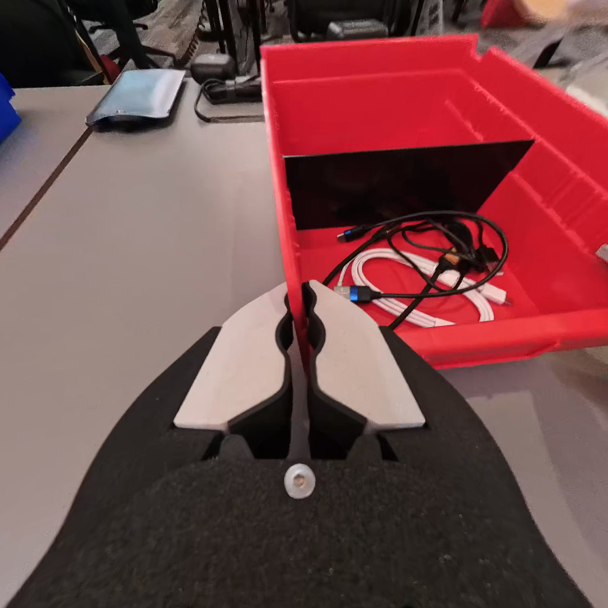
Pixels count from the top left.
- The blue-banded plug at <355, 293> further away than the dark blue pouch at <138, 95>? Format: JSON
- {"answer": false}
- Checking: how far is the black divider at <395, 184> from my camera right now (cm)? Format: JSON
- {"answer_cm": 21.4}
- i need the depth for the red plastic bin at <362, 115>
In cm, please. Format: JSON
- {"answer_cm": 28.3}
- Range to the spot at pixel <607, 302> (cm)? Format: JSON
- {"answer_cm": 16.1}
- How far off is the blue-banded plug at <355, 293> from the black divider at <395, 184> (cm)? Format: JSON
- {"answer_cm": 10.1}
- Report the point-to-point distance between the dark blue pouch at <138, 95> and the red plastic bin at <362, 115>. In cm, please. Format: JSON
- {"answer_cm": 34.7}
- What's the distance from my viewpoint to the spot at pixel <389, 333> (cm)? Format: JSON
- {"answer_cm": 9.1}
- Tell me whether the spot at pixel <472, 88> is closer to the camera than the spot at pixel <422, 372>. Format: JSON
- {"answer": false}
